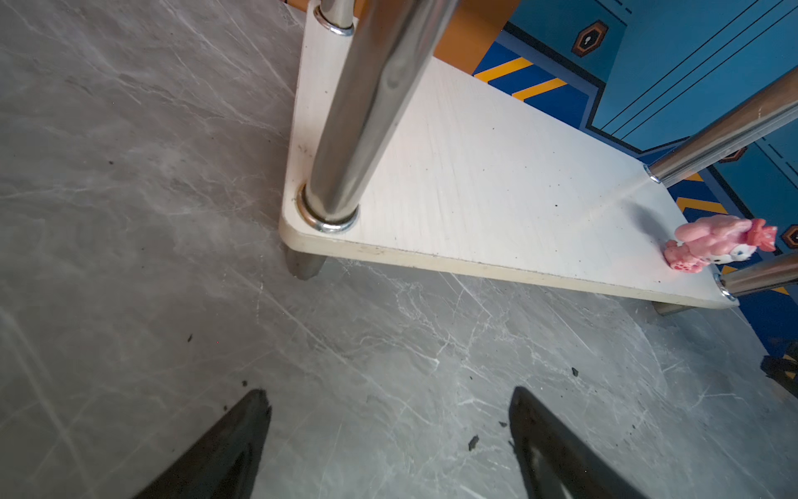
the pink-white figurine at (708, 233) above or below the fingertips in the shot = above
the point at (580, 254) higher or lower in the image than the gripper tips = higher
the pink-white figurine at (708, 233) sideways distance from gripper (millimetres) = right by 287
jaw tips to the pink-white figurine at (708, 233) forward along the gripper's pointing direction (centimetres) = 16
